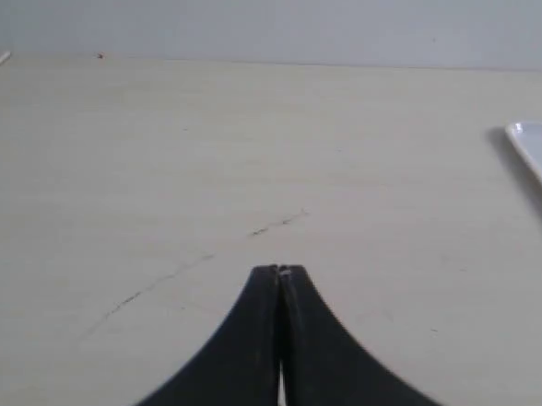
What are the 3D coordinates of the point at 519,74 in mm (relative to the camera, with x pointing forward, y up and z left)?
(632, 181, -349)

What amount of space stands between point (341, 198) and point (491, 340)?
163 mm

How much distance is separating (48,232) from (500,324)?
0.337 metres

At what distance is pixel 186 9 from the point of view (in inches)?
24.31

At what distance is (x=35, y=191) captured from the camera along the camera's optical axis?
0.406m

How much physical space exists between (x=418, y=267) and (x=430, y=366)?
0.079 metres

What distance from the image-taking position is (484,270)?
0.337 metres

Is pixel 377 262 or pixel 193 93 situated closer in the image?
pixel 377 262

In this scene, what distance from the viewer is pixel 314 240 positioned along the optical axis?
36.0 centimetres

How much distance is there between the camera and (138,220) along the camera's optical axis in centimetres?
37.9

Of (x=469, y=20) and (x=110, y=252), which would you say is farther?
(x=469, y=20)

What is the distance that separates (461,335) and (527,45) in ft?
1.811

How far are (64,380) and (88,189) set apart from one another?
0.183 metres

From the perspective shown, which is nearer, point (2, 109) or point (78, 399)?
point (78, 399)

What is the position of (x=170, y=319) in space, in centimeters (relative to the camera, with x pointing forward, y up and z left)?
(30.6, -7.7, 6.7)

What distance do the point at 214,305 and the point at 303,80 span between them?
15.04 inches

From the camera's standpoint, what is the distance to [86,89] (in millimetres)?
562

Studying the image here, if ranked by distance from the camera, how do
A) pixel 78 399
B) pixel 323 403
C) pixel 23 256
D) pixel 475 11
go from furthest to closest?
1. pixel 475 11
2. pixel 23 256
3. pixel 78 399
4. pixel 323 403

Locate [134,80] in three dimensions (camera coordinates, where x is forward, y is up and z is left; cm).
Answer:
(58.8, 16.0, 17.9)

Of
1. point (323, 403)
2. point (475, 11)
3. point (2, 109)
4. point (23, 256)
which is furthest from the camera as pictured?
point (475, 11)

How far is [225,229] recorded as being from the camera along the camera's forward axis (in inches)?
14.58

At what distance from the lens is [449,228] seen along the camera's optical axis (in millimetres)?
370

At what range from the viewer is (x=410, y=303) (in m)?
0.314
